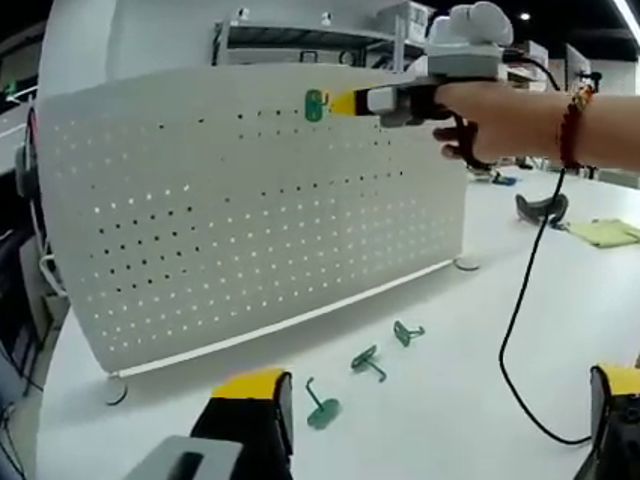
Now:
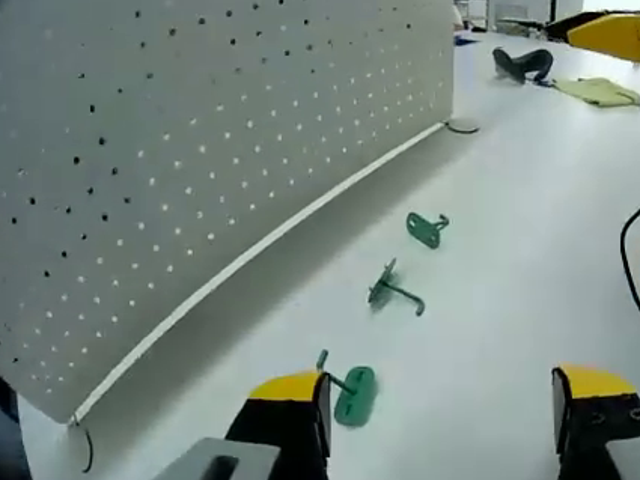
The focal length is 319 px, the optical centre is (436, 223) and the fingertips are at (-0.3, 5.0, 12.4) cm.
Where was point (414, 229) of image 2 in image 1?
[398, 332]
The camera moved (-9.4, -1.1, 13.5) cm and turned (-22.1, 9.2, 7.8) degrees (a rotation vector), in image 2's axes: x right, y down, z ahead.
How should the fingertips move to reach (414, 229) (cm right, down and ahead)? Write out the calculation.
Match in image 1: (398, 332)
Lens distortion: small
With the camera's turn undone = (398, 332) rotated by (22.1, -9.2, -7.8) degrees = (354, 214)
Shift in x = 354 − 414 = -60 px
Pixels from centre = 354 − 436 = -82 px
Depth = (focal length × move right − pixels from centre × move ahead) ÷ shift = (319 × (-9.4) − (-82) × 13.5) ÷ (-60) = (-2998.6 − (-1107)) ÷ (-60) = -1891.6 ÷ (-60) = 31.5 cm
Right of the camera = (x − centre x) × depth ÷ focal length = (414 − 436) × 31.5 ÷ 319 = -2.2 cm
Down from the camera = (y − centre y) × depth ÷ focal length = (229 − 223) × 31.5 ÷ 319 = 0.6 cm
Offset = (right, down, depth) − fingertips = (-2.2, 0.6, 31.5) − (-0.3, 5.0, 12.4) = (-1.9, -4.4, 19.1) cm
Between the fingers? no
